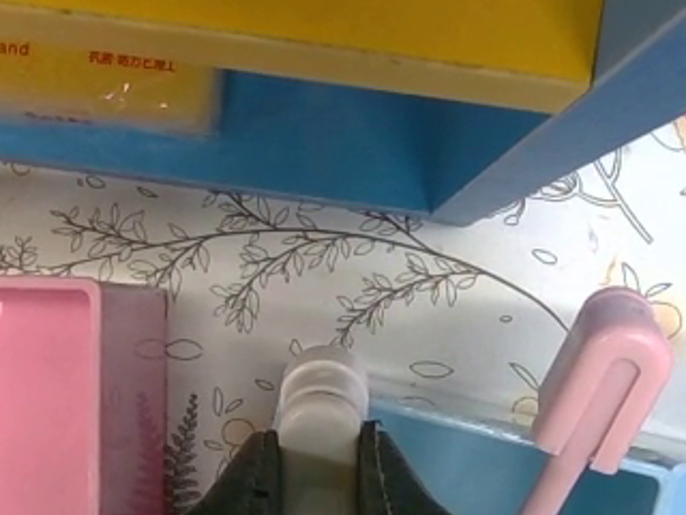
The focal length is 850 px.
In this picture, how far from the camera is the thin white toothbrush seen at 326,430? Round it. 14cm
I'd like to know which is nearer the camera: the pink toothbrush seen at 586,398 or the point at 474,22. The point at 474,22
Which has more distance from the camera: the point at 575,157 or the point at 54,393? The point at 54,393
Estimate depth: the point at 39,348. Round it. 22cm
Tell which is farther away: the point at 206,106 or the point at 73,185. The point at 73,185
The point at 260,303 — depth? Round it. 23cm
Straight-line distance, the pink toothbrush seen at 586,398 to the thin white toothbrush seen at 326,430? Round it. 4cm
